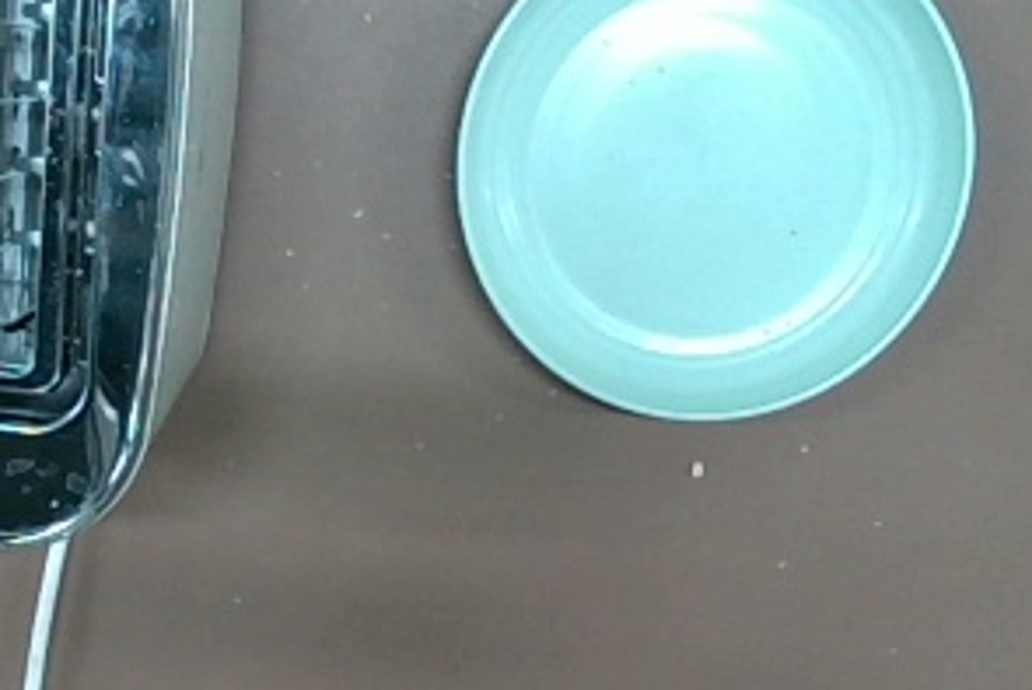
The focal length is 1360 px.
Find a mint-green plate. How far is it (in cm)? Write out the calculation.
Location: (715, 183)
Endpoints: (460, 159), (970, 159)
Span in pixels = 970 − 460 = 510 px
Physical span ≈ 19.7 cm
Depth = focal length × physical span ÷ span in pixels = 1360 × 19.7 ÷ 510 = 52.5 cm
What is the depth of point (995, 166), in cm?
54.1
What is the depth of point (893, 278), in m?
0.535
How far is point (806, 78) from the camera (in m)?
0.526
